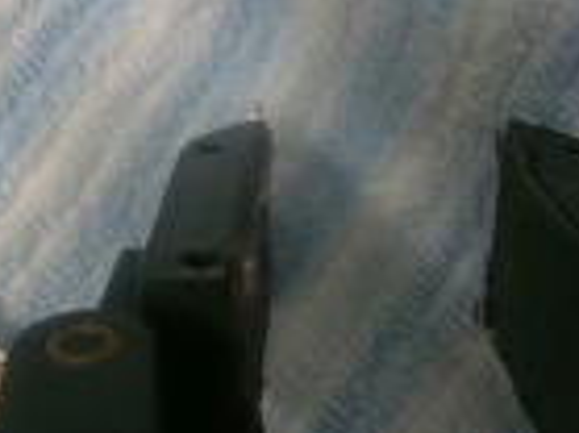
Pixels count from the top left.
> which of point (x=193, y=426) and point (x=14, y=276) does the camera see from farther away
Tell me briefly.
It's point (x=14, y=276).
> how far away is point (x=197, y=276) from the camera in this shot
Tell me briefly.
Maybe 7.2 centimetres.
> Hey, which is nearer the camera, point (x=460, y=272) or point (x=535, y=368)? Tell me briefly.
That's point (x=535, y=368).
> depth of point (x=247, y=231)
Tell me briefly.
I'd say 7.9 centimetres.
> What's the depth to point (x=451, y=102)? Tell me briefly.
I'd estimate 9.8 centimetres.
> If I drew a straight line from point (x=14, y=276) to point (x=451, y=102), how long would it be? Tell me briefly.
I'd say 5.7 centimetres.
